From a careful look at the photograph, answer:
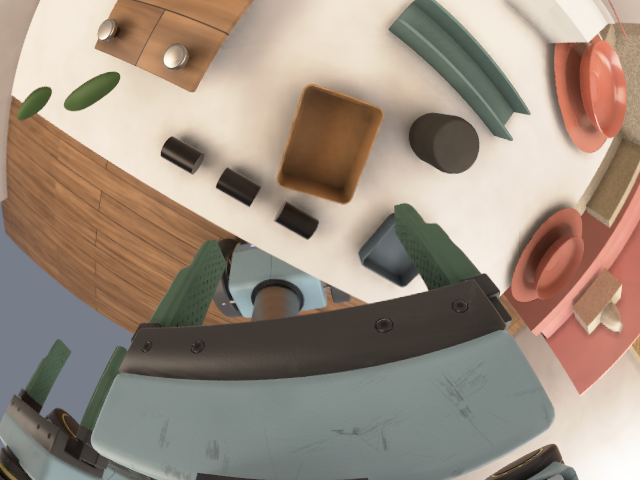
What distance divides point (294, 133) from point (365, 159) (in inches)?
3.85

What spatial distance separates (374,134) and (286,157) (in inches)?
4.60

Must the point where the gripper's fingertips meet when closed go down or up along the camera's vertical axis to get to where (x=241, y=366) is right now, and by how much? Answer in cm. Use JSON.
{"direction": "down", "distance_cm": 3.3}

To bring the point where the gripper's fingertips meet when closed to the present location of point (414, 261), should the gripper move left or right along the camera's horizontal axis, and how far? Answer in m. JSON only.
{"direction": "right", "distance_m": 0.057}

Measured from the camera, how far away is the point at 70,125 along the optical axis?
246 millimetres

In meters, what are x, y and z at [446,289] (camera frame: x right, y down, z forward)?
(0.035, 0.014, 0.063)

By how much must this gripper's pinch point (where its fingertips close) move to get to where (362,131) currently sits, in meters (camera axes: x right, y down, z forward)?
(0.063, -0.136, 0.147)

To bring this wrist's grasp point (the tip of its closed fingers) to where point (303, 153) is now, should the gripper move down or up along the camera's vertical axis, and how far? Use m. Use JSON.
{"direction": "up", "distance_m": 0.109}

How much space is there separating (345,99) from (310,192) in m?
0.124

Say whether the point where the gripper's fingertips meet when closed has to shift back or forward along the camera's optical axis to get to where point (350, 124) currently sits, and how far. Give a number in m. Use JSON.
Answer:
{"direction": "forward", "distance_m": 0.143}

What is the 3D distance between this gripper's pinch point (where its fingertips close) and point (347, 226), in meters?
0.224

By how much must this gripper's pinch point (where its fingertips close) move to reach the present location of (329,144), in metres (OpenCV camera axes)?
(0.021, -0.119, 0.155)

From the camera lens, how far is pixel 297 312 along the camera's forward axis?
0.823 meters

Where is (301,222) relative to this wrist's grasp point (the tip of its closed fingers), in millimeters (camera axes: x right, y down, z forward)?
(-15, -20, 176)

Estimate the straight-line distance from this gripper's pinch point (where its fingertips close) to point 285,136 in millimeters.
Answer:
200

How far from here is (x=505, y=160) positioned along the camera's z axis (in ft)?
1.049

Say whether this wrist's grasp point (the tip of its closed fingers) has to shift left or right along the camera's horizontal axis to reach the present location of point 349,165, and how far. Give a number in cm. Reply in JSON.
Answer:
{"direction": "right", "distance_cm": 4.8}

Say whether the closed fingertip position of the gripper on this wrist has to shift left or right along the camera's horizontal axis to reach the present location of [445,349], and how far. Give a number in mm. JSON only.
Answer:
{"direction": "right", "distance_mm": 37}

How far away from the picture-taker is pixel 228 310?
3.122ft

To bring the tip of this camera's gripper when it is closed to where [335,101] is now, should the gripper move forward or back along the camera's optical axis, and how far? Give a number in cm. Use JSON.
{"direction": "forward", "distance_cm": 12.7}
